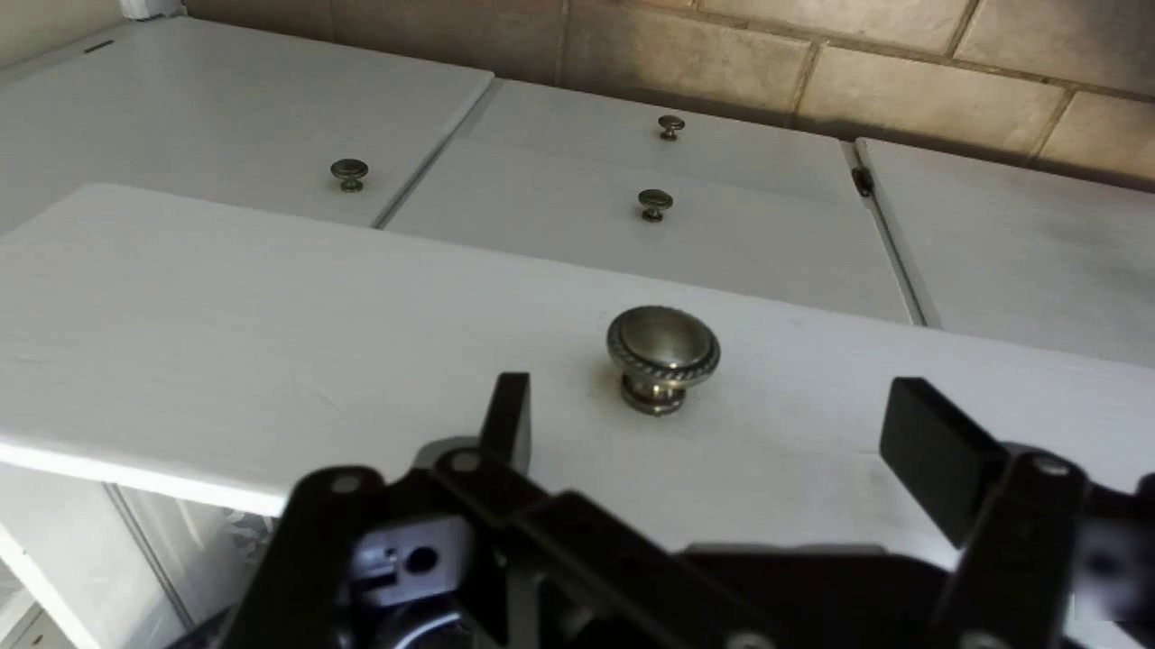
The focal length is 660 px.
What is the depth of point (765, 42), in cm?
79.5
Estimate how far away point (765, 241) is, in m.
0.558
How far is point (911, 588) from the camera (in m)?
0.088
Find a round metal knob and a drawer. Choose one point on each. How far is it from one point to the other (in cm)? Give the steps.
Round metal knob: pixel (655, 199), depth ~ 56.3 cm
Drawer: pixel (511, 199), depth ~ 56.0 cm
Gap in the image plane ~ 12.3 cm
Depth gap = 56.3 - 56.0 = 0.3 cm
Total distance = sqrt(gap in the image plane**2 + depth gap**2) = sqrt(12.3**2 + 0.3**2) = 12.3 cm
